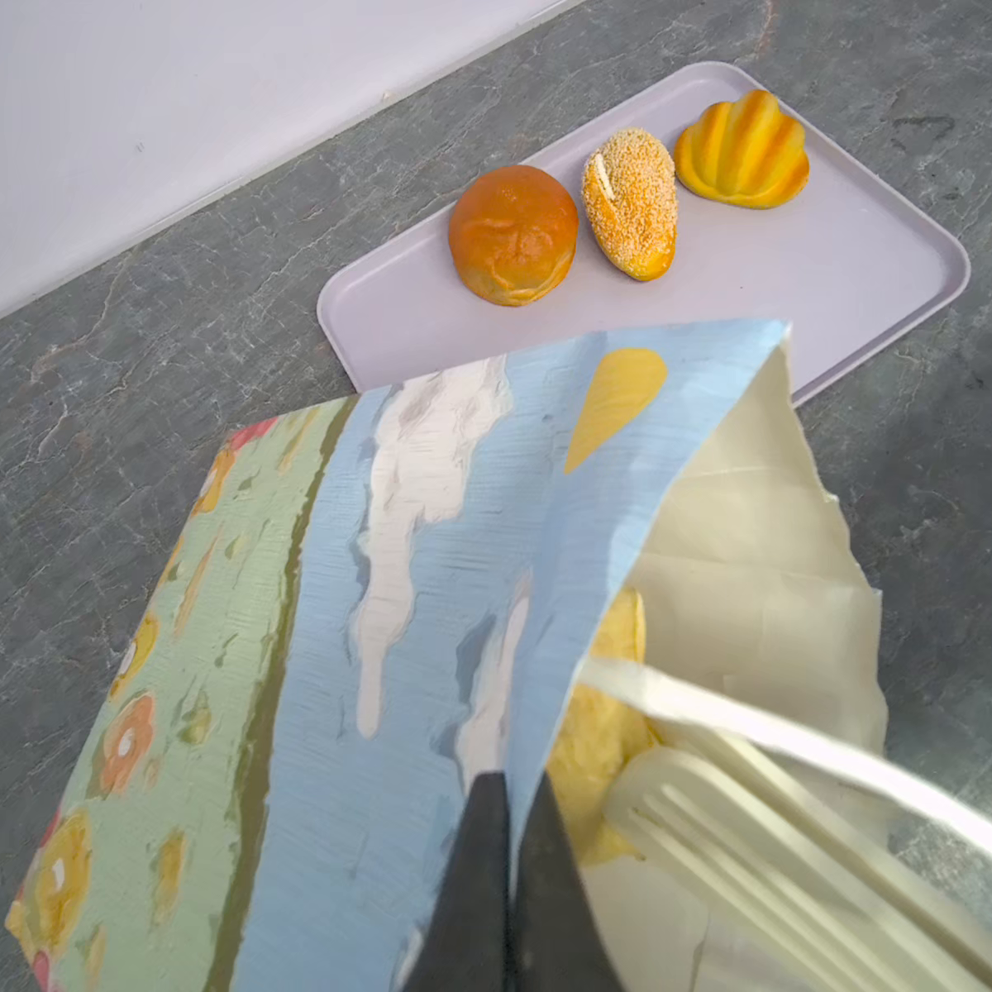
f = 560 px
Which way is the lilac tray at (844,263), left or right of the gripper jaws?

right

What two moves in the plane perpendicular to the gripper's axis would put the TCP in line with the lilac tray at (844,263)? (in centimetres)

24.0 right, then 4.6 up

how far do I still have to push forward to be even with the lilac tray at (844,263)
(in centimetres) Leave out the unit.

33.9

